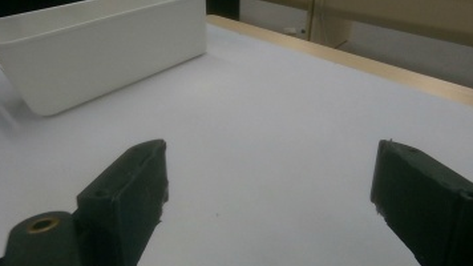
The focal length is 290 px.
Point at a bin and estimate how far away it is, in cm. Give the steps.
Pixel: (97, 45)
Opposite edges: (3, 71), (204, 28)
Apparent size = √((204 − 3)² + (71 − 28)²) = 206 px
Actual size ≈ 25.3 cm
Distance = focal length × actual size ÷ apparent size = 290 × 25.3 ÷ 206 = 35.6 cm
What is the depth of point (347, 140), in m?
0.300
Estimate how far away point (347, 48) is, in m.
2.157
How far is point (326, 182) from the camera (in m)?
0.257
